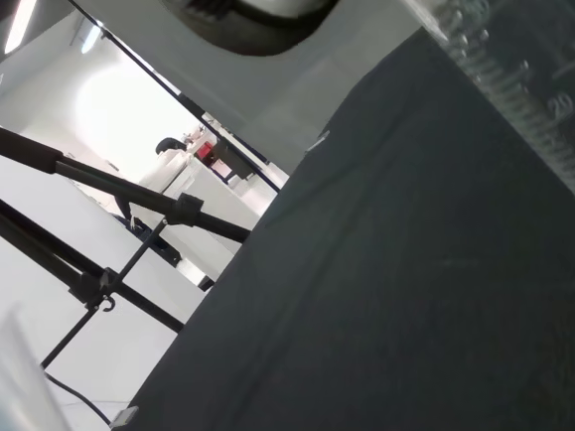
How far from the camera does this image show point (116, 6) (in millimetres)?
2001

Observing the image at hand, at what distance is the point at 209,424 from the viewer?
15.38 inches

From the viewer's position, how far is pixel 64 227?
2.470 m

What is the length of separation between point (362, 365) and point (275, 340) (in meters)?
0.125

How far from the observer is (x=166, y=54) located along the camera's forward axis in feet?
6.800

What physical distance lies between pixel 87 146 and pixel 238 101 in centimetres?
578.4

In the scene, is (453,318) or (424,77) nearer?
(453,318)

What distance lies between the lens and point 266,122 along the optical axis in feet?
7.012

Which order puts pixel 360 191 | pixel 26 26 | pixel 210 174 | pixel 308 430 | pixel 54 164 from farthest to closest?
pixel 26 26 → pixel 210 174 → pixel 54 164 → pixel 360 191 → pixel 308 430

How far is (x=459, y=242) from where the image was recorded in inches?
11.85

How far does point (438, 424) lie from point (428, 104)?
0.357 metres

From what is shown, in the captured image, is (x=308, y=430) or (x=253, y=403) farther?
(x=253, y=403)

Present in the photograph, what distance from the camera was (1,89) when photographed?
7.204 metres

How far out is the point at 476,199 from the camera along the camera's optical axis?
12.60 inches

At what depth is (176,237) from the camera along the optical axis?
3.156 metres

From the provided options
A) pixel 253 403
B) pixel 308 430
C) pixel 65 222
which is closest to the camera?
pixel 308 430

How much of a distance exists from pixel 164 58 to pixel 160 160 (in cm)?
77.1

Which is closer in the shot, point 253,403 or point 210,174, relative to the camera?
point 253,403

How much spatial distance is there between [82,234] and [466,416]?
2.479 meters

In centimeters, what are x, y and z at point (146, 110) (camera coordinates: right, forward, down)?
(-171.9, 748.6, -128.1)

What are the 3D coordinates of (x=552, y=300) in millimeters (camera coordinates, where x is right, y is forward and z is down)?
(95, 216, 30)

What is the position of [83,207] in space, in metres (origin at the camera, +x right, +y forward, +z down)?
(-0.864, 2.612, -0.036)

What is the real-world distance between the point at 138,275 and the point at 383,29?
1510 mm
